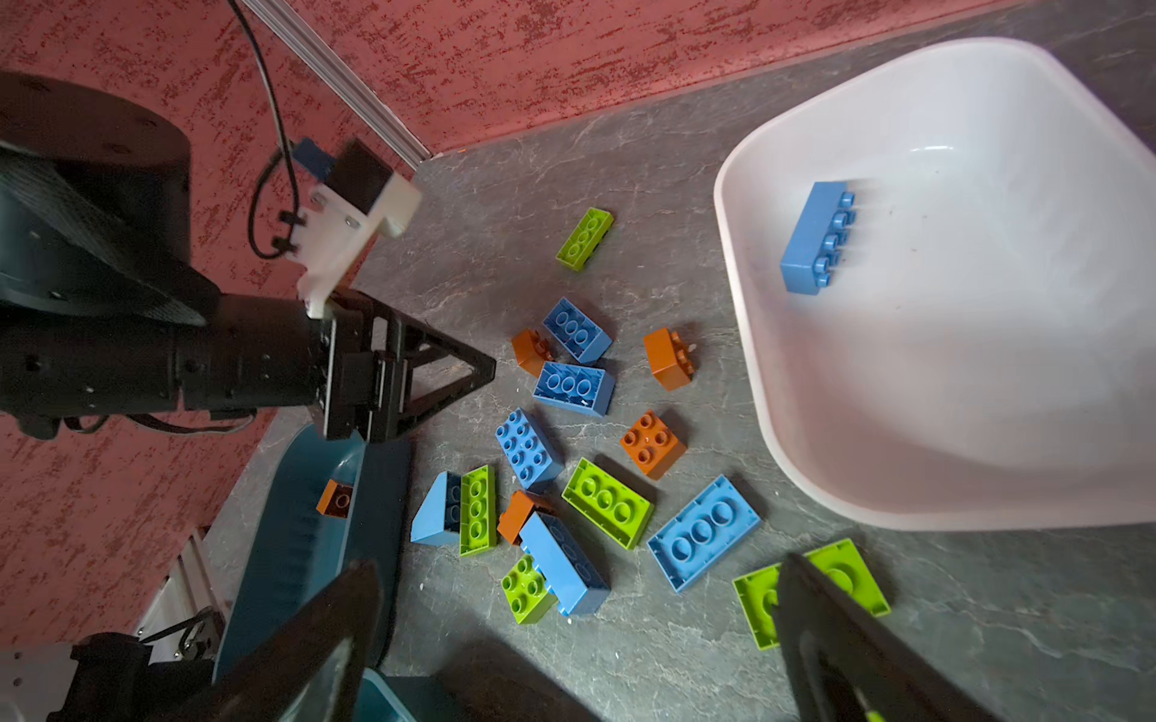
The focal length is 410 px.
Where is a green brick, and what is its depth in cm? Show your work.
Pixel: (607, 502)
Opposite edges: (593, 523), (621, 483)
Size in the image = √((621 - 593)² + (523 - 483)²) = 49 px
Real size ≈ 3.3 cm
Depth = focal length × real size / size in the image = 410 × 3.3 / 49 = 27.6 cm
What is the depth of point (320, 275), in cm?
21.7
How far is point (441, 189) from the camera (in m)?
0.689
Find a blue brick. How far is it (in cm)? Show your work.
Pixel: (716, 520)
Opposite edges: (661, 568), (742, 497)
Size in the image = √((742 - 661)² + (568 - 497)²) = 108 px
Real size ≈ 6.5 cm
Depth = focal length × real size / size in the image = 410 × 6.5 / 108 = 24.7 cm
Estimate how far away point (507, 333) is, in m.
0.439
